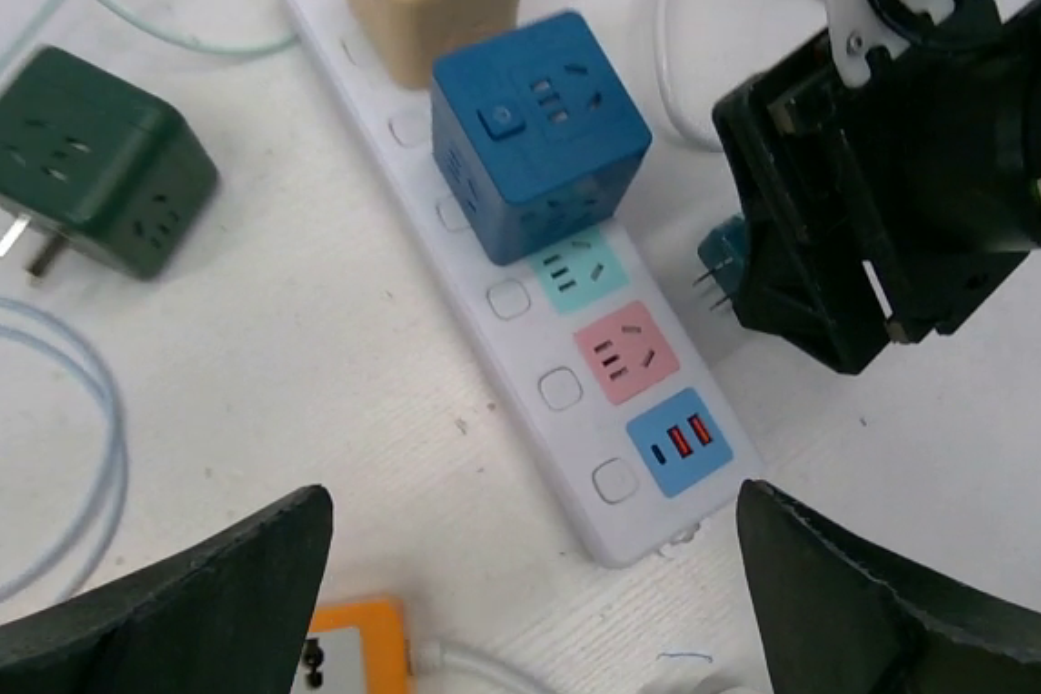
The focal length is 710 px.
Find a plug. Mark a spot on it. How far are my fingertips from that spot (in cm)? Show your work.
Where the fingertips would meet: at (535, 493), depth: about 14.8 cm
Plug: at (93, 162), depth: about 24.1 cm
Ahead = object depth - fingertip depth = 24.1 - 14.8 = 9.3 cm
Right of the fingertips: about -15.7 cm
Down from the fingertips: about -9.8 cm
Distance = sqrt(ahead^2 + right^2 + down^2) = sqrt(9.3^2 + (-15.7)^2 + (-9.8)^2) = 20.7 cm
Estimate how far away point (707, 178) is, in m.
0.343
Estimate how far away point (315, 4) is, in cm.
29.5
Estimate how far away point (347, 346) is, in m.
0.298
